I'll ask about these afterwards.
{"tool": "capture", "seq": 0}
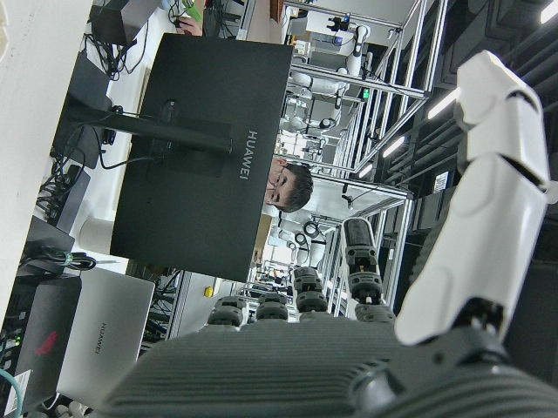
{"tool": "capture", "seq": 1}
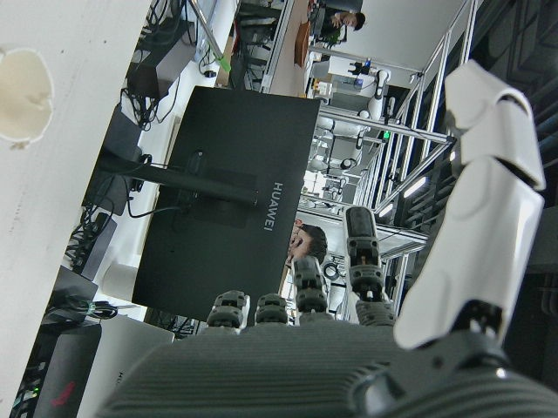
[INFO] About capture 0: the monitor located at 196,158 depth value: 85.0 cm
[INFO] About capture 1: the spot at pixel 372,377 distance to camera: 9.2 cm
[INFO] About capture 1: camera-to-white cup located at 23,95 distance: 36.7 cm
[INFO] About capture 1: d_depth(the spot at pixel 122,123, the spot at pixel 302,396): 69.6 cm
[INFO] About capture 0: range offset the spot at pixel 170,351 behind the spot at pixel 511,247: 2.0 cm
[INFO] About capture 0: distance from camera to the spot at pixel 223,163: 84.1 cm
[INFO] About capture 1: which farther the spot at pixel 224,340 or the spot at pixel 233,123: the spot at pixel 233,123
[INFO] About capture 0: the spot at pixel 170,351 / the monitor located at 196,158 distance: 77.3 cm
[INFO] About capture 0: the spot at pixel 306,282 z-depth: 24.4 cm
